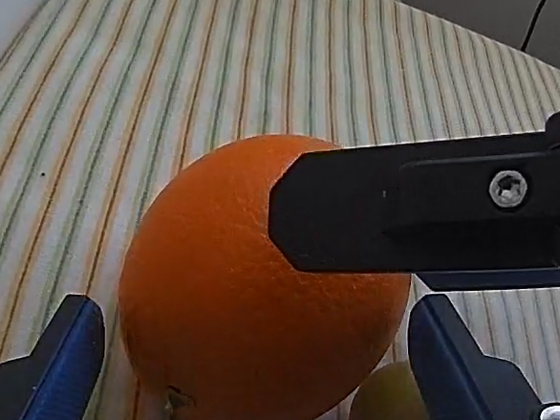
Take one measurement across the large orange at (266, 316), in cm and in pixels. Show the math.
Real size ≈ 5.9 cm
Opposite edges: (181, 171), (323, 412)
Size in the image = √((323 - 181)² + (412 - 171)²) = 280 px
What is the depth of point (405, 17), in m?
0.302
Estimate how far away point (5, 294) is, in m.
0.139
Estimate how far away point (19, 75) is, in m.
0.192
